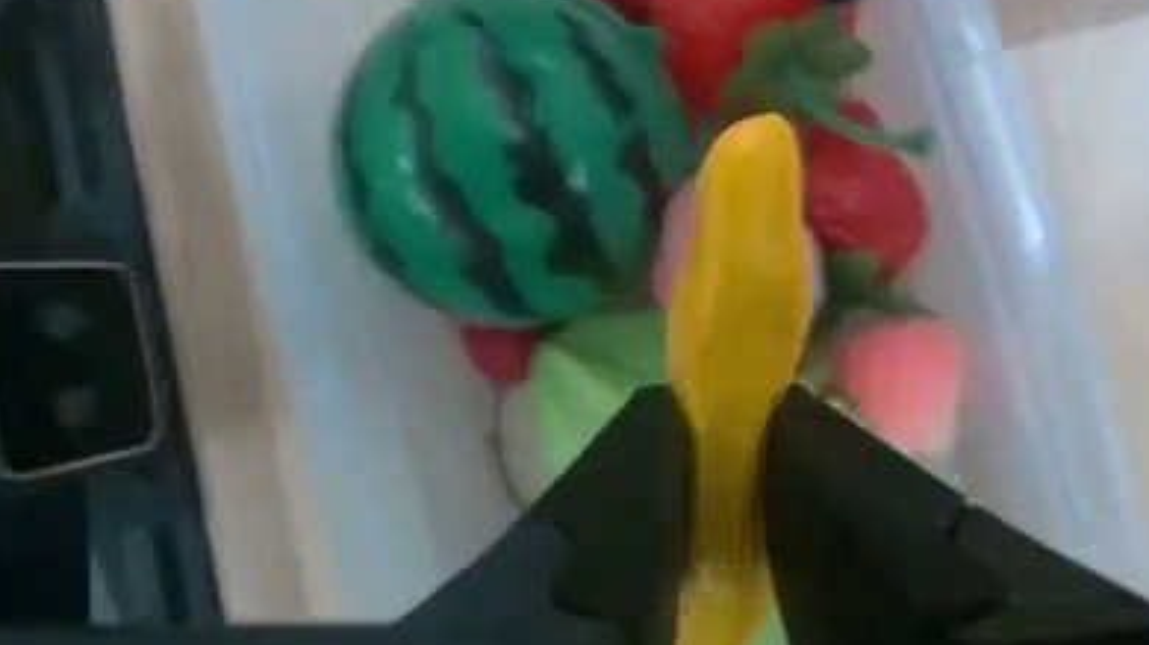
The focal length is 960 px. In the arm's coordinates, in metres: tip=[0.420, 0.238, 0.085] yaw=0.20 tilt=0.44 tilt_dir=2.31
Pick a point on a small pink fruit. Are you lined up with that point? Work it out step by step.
Small pink fruit: at (902, 354)
Going straight down, the gripper lands at: (721, 419)
Gap right in the picture ≈ 0.023 m
Gap up in the picture ≈ 0.002 m
Picture right, in the arm's axes = (cos(yaw), sin(yaw)) = (cos(0.20), sin(0.20)) = (0.980, 0.199)
Picture up, in the arm's axes = (-sin(yaw), cos(yaw)) = (-0.199, 0.980)
Move = gap right × picture right + gap up × picture up = 0.023 × (0.980, 0.199) + 0.002 × (-0.199, 0.980) = (0.022, 0.007) m
Goal = tip + move = (0.420, 0.238) + (0.022, 0.007) = (0.442, 0.245) m
Length of the move = √(0.022² + 0.007²) = 0.023 m
Lined up (within 0.02 m)? 0.023 ≥ 0.02, so no
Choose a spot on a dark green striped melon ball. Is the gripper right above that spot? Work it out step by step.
Dark green striped melon ball: at (511, 128)
Going straight down, the gripper lands at: (721, 419)
Gap right in the picture ≈ -0.034 m
Gap up in the picture ≈ 0.038 m
Picture right, in the arm's axes = (cos(yaw), sin(yaw)) = (cos(0.20), sin(0.20)) = (0.980, 0.199)
Picture up, in the arm's axes = (-sin(yaw), cos(yaw)) = (-0.199, 0.980)
Move = gap right × picture right + gap up × picture up = -0.034 × (0.980, 0.199) + 0.038 × (-0.199, 0.980) = (-0.041, 0.030) m
Goal = tip + move = (0.420, 0.238) + (-0.041, 0.030) = (0.379, 0.268) m
Length of the move = √((-0.041)² + 0.030²) = 0.051 m
Lined up (within 0.02 m)? 0.051 ≥ 0.02, so no
